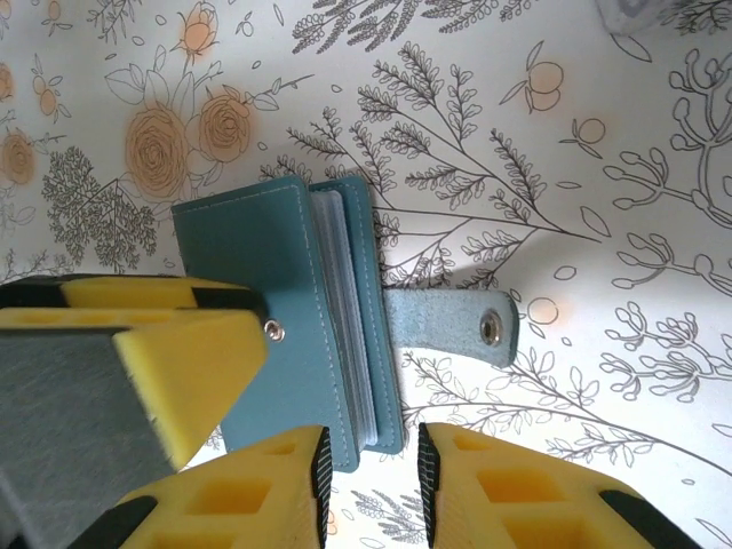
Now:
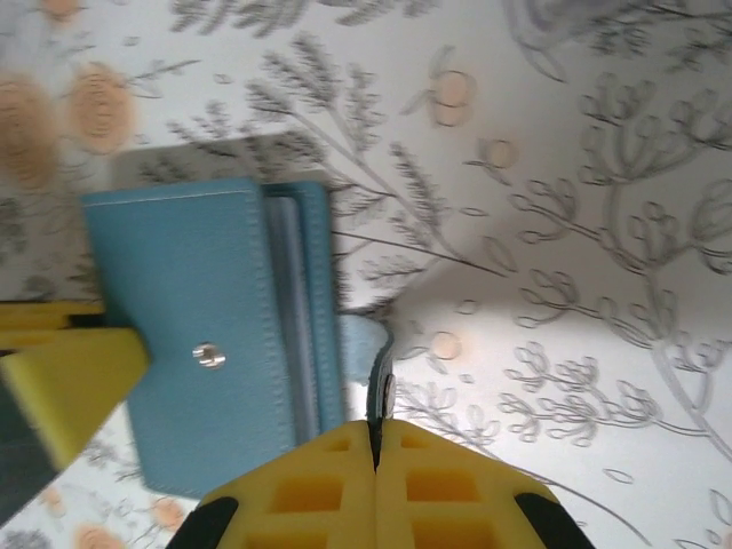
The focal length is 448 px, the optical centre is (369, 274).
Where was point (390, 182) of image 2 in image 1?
[488, 164]
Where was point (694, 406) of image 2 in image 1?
out of view
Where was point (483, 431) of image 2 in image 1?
[583, 392]
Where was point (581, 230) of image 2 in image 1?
[674, 193]
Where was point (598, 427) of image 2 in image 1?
[702, 381]
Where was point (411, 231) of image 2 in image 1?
[509, 207]
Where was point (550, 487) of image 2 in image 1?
[655, 445]
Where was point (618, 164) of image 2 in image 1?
[707, 129]
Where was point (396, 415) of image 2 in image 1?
[496, 382]
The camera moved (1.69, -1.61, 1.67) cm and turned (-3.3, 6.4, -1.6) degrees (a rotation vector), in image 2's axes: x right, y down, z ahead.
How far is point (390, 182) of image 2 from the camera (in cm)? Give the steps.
Match in image 1: (488, 164)
Lens distortion: small
Corrected for the turn = (488, 164) rotated by (3.3, -6.4, 1.6) degrees = (440, 142)
Disparity in x = 440 - 390 = 50 px
Pixels from centre = 440 - 369 = 71 px
Depth = (focal length × move right - pixels from centre × move ahead) / disparity = (448 × 1.69 - 71 × 1.67) / 50 = (757.12 - 118.57) / 50 = 638.55 / 50 = 12.8 cm
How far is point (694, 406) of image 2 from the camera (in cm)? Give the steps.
Match in image 1: out of view, so can't triangulate
Depth by eye ≈ 11.1 cm
